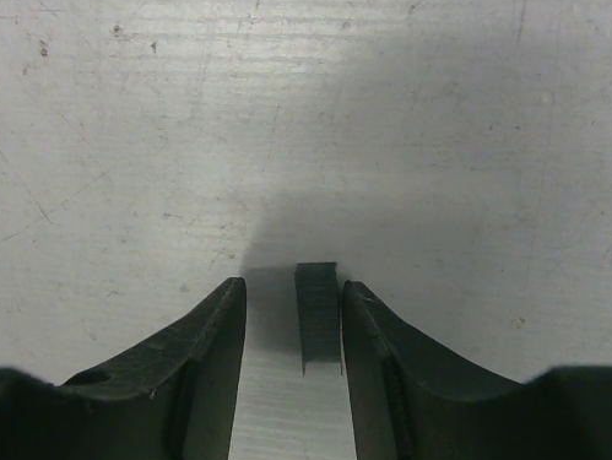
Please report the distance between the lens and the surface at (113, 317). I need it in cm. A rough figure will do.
The surface at (113, 317) sits about 16cm away.

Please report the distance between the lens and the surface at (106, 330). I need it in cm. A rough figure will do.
The surface at (106, 330) sits about 17cm away.

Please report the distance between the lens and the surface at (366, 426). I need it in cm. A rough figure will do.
The surface at (366, 426) sits about 10cm away.

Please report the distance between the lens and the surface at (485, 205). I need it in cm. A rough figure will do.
The surface at (485, 205) sits about 14cm away.

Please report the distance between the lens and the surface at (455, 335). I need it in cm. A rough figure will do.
The surface at (455, 335) sits about 15cm away.

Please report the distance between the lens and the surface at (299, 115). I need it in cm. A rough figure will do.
The surface at (299, 115) sits about 14cm away.

